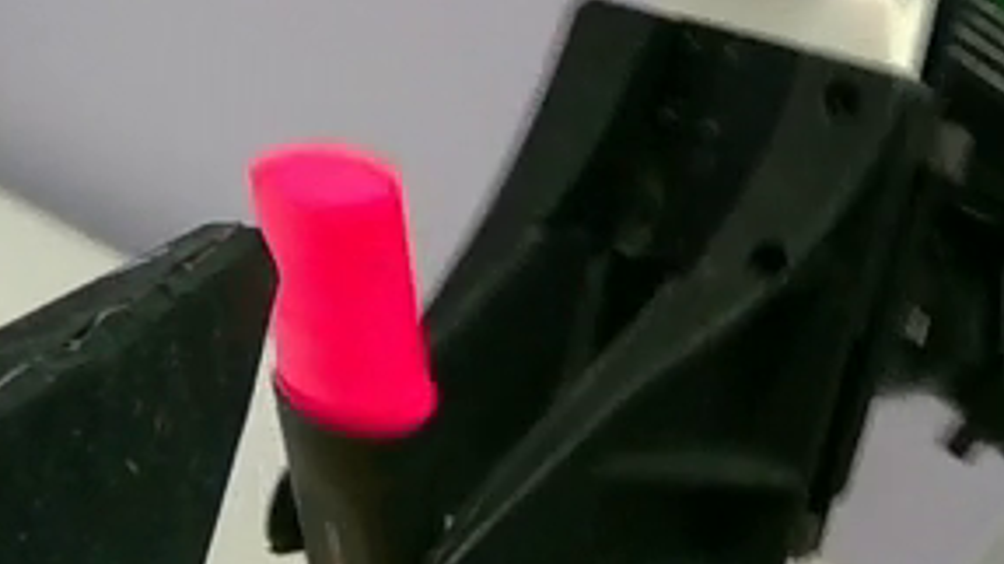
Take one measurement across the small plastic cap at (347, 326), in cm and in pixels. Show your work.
Actual size ≈ 3.8 cm
Endpoints: (322, 150), (362, 431)
Size in pixels = √((362 - 322)² + (431 - 150)²) = 284 px
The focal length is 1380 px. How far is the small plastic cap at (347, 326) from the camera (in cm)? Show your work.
Depth = focal length · actual size / size in pixels = 1380 · 3.8 / 284 = 18.5 cm
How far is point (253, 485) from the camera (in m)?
0.768
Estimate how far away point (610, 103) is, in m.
0.264
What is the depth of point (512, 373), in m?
0.249
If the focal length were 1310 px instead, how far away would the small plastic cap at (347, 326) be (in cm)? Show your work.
Depth = focal length · actual size / size in pixels = 1310 · 3.8 / 284 = 17.5 cm
